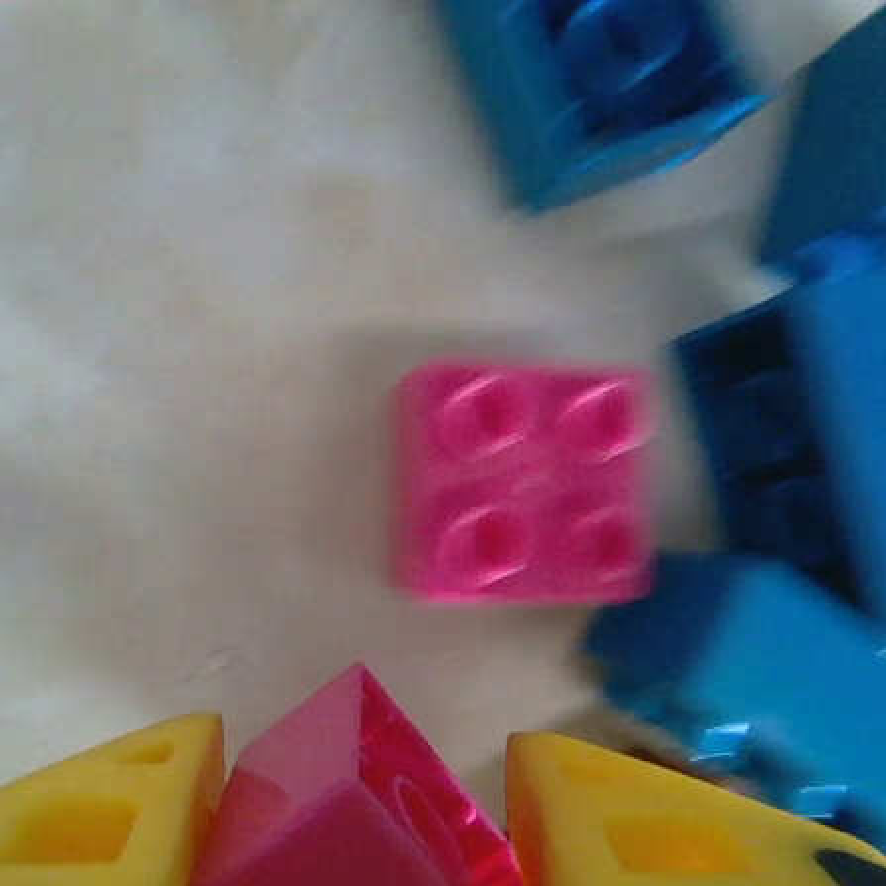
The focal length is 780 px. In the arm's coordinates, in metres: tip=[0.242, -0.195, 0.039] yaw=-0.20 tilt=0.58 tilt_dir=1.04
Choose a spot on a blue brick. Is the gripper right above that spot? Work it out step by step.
Blue brick: pixel (831, 431)
Going straight down, the gripper lands at: (374, 766)
Gap right in the image ~ 0.057 m
Gap up in the image ~ 0.042 m
Image right, in the arm's axes = (cos(yaw), sin(yaw)) = (cos(-0.20), sin(-0.20)) = (0.980, -0.199)
Image up, in the arm's axes = (-sin(yaw), cos(yaw)) = (0.199, 0.980)
Move = gap right * image right + gap up * image up = 0.057 * (0.980, -0.199) + 0.042 * (0.199, 0.980) = (0.064, 0.030) m
Goal = tip + move = (0.242, -0.195) + (0.064, 0.030) = (0.306, -0.165) m
Distance to move = sqrt(0.064**2 + 0.030**2) = 0.071 m
Lined up (within 0.02 m)? 0.071 >= 0.02, so no
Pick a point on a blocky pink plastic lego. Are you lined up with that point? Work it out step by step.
Blocky pink plastic lego: pixel (520, 456)
Going straight down, the gripper lands at: (374, 766)
Gap right in the image ~ 0.018 m
Gap up in the image ~ 0.038 m
Image right, in the arm's axes = (cos(yaw), sin(yaw)) = (cos(-0.20), sin(-0.20)) = (0.980, -0.199)
Image up, in the arm's axes = (-sin(yaw), cos(yaw)) = (0.199, 0.980)
Move = gap right * image right + gap up * image up = 0.018 * (0.980, -0.199) + 0.038 * (0.199, 0.980) = (0.025, 0.034) m
Goal = tip + move = (0.242, -0.195) + (0.025, 0.034) = (0.267, -0.161) m
Distance to move = sqrt(0.025**2 + 0.034**2) = 0.042 m
Lined up (within 0.02 m)? 0.042 >= 0.02, so no
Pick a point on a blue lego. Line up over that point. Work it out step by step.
Blue lego: pixel (740, 659)
Going straight down, the gripper lands at: (374, 766)
Gap right in the image ~ 0.042 m
Gap up in the image ~ 0.014 m
Image right, in the arm's axes = (cos(yaw), sin(yaw)) = (cos(-0.20), sin(-0.20)) = (0.980, -0.199)
Image up, in the arm's axes = (-sin(yaw), cos(yaw)) = (0.199, 0.980)
Move = gap right * image right + gap up * image up = 0.042 * (0.980, -0.199) + 0.014 * (0.199, 0.980) = (0.044, 0.005) m
Goal = tip + move = (0.242, -0.195) + (0.044, 0.005) = (0.286, -0.190) m
Distance to move = sqrt(0.044**2 + 0.005**2) = 0.044 m
Lined up before moving (within 0.02 m)? 0.044 >= 0.02, so no
